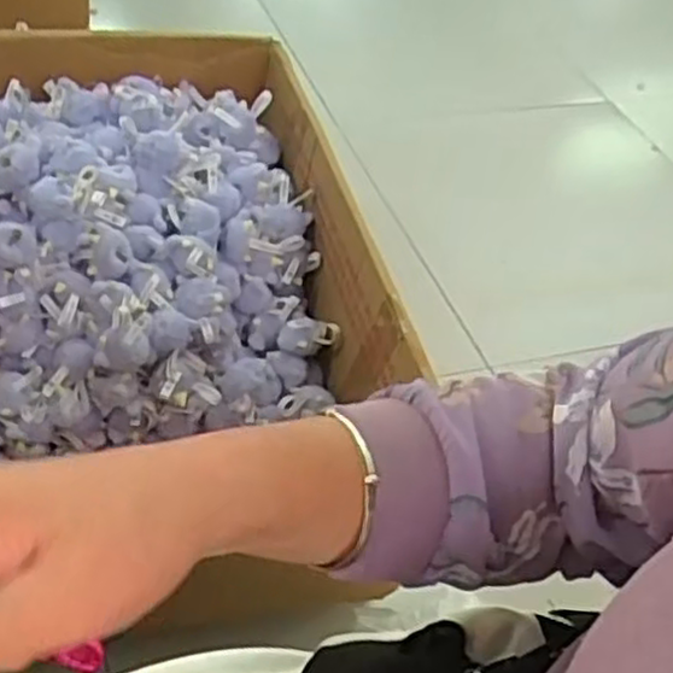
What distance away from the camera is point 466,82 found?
164.8cm

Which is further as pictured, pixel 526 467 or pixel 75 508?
pixel 526 467

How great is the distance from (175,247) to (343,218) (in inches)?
7.71

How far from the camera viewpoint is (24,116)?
3.361 feet

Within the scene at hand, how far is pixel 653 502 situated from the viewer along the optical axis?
34.3cm

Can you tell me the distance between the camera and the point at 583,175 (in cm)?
165.2

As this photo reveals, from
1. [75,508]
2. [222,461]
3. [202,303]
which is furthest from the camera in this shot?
[202,303]

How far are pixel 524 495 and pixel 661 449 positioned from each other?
2.78 inches

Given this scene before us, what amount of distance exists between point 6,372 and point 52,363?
0.207ft

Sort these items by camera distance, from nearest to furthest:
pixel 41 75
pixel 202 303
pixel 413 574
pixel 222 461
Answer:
pixel 222 461 → pixel 413 574 → pixel 202 303 → pixel 41 75

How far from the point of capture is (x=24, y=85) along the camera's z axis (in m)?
1.09

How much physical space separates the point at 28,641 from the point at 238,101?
0.95 m

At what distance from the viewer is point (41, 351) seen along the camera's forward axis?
0.93 meters

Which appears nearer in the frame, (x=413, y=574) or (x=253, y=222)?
(x=413, y=574)

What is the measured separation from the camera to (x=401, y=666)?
0.40 metres

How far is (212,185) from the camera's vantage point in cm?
101.7

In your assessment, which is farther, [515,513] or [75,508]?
[515,513]

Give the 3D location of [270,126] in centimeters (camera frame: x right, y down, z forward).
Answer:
(-9.1, -28.2, 112.0)

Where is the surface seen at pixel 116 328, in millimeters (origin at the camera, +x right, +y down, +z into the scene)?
(-238, -8, 876)

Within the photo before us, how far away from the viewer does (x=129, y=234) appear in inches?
37.37

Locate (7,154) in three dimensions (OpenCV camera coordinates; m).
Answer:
(-0.381, -0.211, 0.927)

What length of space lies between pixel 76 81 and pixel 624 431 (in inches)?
38.13
